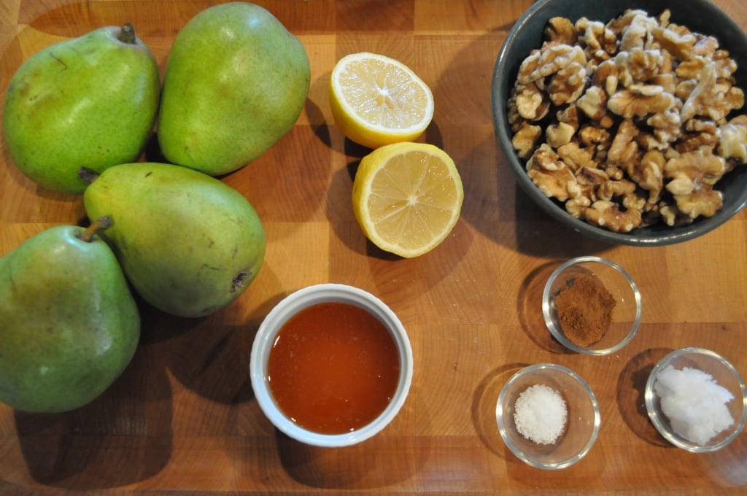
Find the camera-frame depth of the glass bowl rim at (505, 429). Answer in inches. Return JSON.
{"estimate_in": 17.1}
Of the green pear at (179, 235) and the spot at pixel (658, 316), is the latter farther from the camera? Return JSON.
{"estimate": true}
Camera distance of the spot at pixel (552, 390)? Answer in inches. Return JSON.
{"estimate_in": 17.4}
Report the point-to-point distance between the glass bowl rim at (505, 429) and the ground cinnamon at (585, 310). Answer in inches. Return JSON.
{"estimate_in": 3.2}
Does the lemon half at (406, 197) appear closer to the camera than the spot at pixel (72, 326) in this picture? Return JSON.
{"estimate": false}
